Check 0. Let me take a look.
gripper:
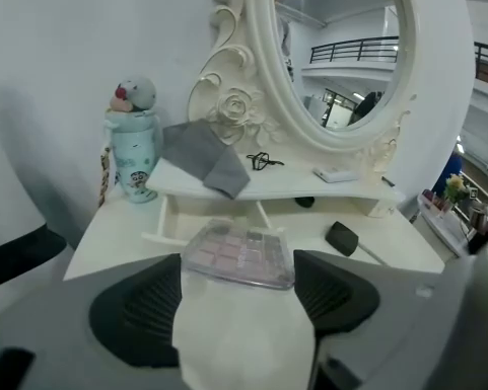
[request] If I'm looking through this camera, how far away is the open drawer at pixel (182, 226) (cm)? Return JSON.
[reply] {"estimate_cm": 23.7}
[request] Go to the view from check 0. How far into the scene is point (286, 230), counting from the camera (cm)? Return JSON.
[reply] {"estimate_cm": 31.1}
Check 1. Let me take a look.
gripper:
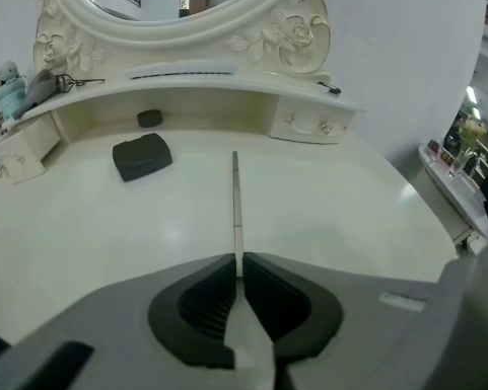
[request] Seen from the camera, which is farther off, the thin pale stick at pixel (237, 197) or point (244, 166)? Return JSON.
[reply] {"estimate": "point (244, 166)"}
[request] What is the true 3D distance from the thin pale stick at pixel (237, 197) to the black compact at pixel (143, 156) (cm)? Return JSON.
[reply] {"estimate_cm": 11.6}
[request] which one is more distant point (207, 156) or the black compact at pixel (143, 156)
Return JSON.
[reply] {"estimate": "point (207, 156)"}
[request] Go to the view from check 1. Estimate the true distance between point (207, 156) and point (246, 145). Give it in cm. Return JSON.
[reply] {"estimate_cm": 6.7}
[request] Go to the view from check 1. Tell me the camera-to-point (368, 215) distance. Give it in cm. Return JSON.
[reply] {"estimate_cm": 16.3}
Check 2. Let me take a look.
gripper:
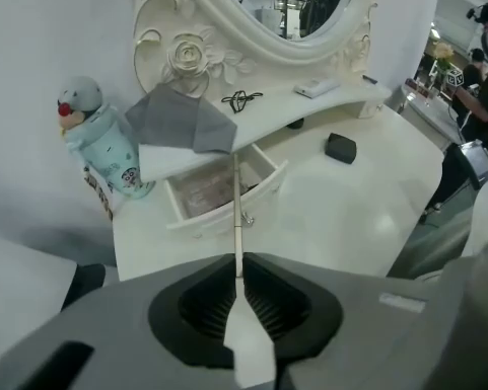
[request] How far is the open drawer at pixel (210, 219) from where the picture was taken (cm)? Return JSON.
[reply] {"estimate_cm": 17.3}
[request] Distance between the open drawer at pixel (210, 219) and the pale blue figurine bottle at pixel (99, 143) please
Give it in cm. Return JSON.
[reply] {"estimate_cm": 18.3}
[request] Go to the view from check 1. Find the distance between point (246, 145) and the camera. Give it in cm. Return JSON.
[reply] {"estimate_cm": 23.2}
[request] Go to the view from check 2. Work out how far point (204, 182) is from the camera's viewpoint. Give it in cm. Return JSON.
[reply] {"estimate_cm": 23.6}
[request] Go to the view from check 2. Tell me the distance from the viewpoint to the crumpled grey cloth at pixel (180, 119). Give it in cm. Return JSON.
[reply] {"estimate_cm": 19.1}
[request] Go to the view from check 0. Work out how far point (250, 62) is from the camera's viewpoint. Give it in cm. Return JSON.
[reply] {"estimate_cm": 20.6}
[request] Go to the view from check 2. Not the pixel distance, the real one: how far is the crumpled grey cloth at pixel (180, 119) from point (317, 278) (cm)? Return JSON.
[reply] {"estimate_cm": 23.3}
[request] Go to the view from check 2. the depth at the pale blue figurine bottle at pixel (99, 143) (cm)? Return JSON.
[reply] {"estimate_cm": 14.8}
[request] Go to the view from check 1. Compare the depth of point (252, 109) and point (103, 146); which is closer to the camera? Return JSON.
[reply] {"estimate": "point (103, 146)"}
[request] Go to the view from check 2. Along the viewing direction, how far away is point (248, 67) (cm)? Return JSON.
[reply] {"estimate_cm": 23.6}
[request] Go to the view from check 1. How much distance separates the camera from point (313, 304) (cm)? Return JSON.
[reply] {"estimate_cm": 5.5}
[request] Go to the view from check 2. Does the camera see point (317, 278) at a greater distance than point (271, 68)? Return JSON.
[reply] {"estimate": false}
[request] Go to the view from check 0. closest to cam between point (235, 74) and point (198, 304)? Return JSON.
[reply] {"estimate": "point (198, 304)"}
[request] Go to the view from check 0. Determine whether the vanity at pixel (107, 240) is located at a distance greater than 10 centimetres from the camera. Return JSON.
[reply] {"estimate": true}
